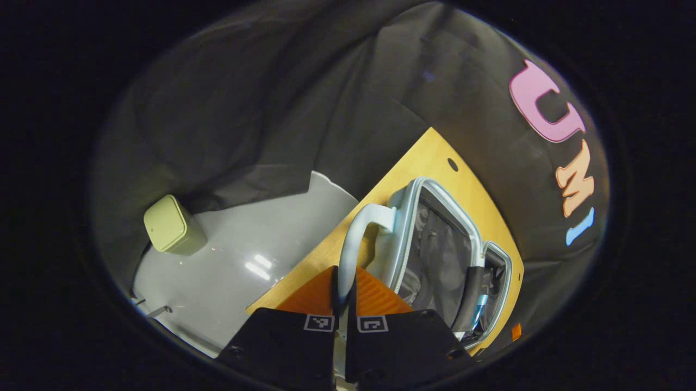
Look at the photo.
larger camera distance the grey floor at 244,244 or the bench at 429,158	the grey floor
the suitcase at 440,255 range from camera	0.256 m
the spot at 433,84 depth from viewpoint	0.435 m
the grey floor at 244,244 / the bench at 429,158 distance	0.920 m
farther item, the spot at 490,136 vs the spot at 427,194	the spot at 490,136
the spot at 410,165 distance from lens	0.393 m
